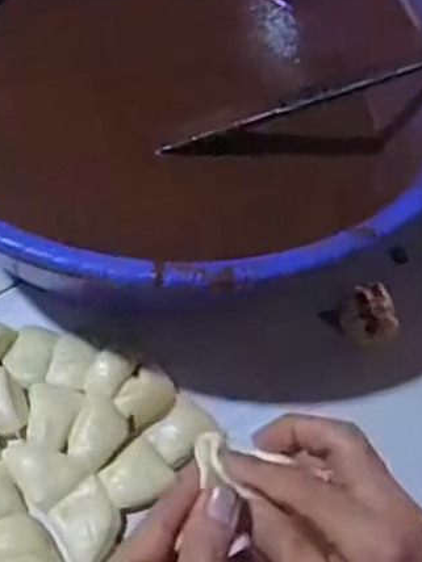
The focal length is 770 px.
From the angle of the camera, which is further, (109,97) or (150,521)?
(109,97)

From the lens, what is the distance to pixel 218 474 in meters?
0.37

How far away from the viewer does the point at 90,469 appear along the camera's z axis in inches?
18.89

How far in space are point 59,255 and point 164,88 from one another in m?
0.22

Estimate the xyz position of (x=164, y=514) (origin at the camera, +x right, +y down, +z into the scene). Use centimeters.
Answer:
(-2.3, 11.1, 36.4)

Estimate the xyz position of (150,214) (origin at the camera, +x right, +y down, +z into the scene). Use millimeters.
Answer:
(-47, -49, 580)

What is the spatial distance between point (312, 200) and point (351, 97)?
0.242ft

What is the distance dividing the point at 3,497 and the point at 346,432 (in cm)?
22.1

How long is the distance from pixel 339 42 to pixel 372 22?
0.04 m

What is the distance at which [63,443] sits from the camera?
48.5 centimetres

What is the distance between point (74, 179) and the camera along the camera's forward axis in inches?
22.88

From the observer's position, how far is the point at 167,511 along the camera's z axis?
36.5 centimetres

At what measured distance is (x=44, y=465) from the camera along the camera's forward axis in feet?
1.56

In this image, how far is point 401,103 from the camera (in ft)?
1.79

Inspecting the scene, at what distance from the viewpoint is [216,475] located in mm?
374

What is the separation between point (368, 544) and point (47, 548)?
0.20 m

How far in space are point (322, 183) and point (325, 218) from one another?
0.98 inches

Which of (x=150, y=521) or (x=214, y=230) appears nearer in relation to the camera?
(x=150, y=521)

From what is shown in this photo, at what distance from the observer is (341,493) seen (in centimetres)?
35.5

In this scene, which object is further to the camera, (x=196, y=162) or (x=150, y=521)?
(x=196, y=162)

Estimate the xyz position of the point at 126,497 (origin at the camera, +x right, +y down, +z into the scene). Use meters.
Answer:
(-0.053, 0.134, 0.471)
